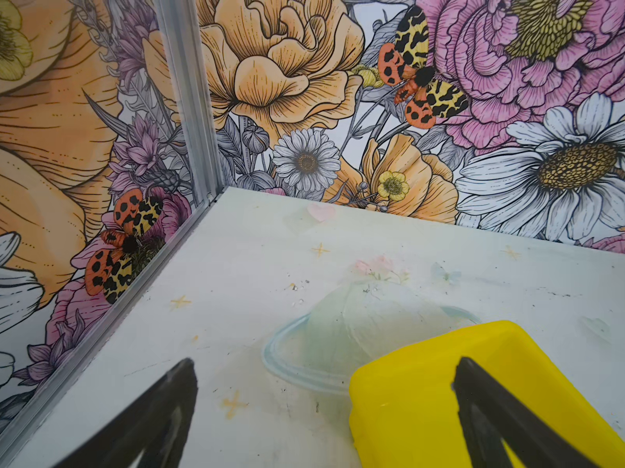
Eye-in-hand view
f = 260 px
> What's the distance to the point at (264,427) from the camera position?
24 centimeters
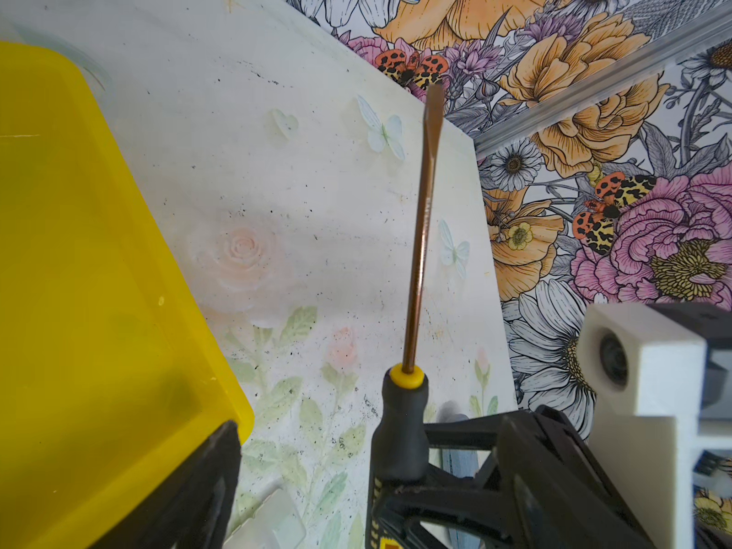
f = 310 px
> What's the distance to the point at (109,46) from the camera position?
25 centimeters
